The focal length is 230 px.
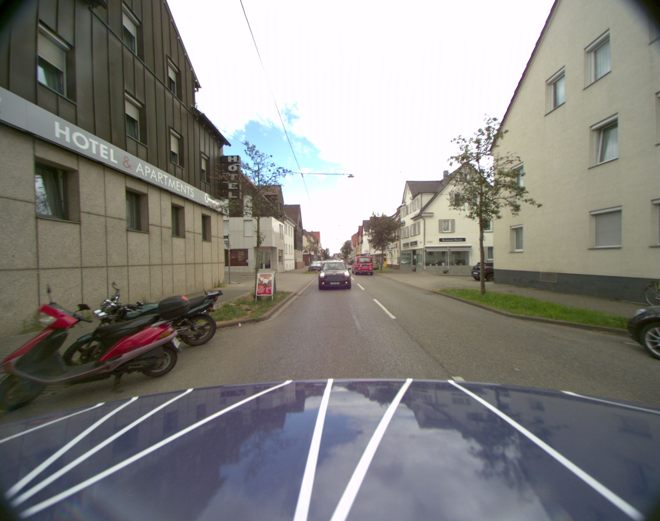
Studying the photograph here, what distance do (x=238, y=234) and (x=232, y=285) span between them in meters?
10.4

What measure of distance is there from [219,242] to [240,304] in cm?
569

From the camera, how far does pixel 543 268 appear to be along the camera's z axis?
10.3 metres

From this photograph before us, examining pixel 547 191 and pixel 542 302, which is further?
pixel 547 191

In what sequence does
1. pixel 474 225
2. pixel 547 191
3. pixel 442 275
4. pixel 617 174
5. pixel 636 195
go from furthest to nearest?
pixel 474 225, pixel 442 275, pixel 547 191, pixel 617 174, pixel 636 195

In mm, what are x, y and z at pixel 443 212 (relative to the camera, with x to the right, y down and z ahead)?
(11853, -5072, 24497)

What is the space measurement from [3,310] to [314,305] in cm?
723

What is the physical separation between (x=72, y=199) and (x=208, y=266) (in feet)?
20.9

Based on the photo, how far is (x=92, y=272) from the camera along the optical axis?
6238 millimetres

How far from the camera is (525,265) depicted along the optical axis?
11227mm

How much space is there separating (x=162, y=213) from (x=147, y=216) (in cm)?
71

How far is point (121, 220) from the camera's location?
713 cm

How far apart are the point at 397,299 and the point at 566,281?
264 inches

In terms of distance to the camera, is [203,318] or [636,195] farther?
[636,195]

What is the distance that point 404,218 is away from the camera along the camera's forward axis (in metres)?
30.7

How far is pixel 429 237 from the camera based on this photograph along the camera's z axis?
80.3 ft

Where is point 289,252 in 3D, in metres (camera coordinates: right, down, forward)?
(-5.85, -1.18, 33.59)

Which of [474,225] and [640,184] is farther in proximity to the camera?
[474,225]

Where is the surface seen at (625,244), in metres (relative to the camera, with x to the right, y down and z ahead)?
(9.30, -0.51, 7.30)

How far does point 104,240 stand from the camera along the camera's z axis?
6.57 meters

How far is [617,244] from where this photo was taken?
302 inches

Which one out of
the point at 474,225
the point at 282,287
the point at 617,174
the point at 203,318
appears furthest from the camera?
the point at 474,225

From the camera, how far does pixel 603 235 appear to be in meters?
8.08
